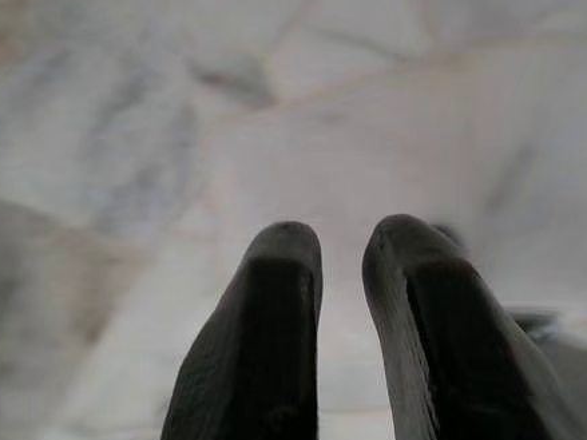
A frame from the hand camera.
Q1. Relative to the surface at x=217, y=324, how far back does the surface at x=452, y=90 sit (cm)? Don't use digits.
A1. Fifty-five centimetres

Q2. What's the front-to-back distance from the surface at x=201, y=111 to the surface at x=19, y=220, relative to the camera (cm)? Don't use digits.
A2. Fourteen centimetres

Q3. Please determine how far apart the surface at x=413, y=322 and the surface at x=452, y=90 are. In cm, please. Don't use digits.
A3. Sixty centimetres

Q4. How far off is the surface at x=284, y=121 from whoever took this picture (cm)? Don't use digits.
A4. Sixty-six centimetres

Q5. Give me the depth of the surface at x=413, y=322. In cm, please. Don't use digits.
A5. Seven centimetres

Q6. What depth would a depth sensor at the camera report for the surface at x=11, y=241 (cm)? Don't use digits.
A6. Eighty-five centimetres

